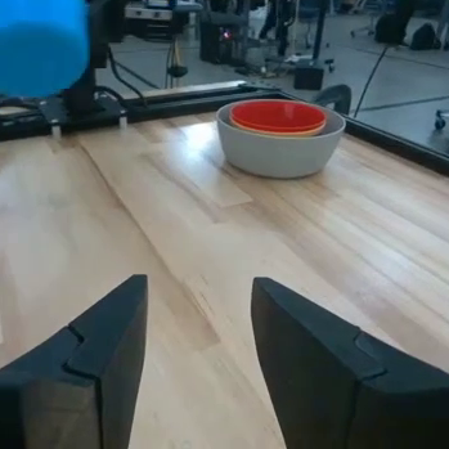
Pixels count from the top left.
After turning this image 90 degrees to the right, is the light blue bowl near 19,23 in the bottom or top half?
Top.
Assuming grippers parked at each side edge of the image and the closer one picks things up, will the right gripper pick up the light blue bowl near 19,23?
No.
